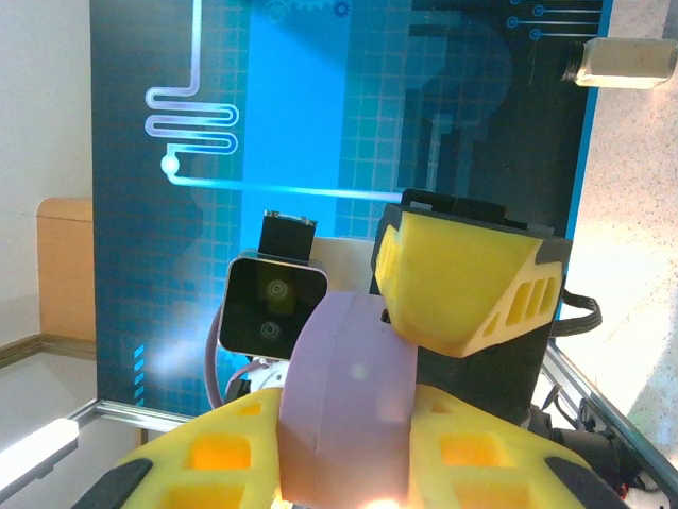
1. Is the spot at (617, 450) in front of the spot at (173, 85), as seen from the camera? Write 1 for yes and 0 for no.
1
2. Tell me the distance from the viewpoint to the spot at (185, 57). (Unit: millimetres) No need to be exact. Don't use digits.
eight hundred twelve millimetres
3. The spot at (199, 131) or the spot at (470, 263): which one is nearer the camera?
the spot at (470, 263)
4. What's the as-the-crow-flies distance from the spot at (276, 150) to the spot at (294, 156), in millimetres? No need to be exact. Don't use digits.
thirty-eight millimetres
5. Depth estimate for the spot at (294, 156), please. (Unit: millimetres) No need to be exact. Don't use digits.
seven hundred ninety-eight millimetres
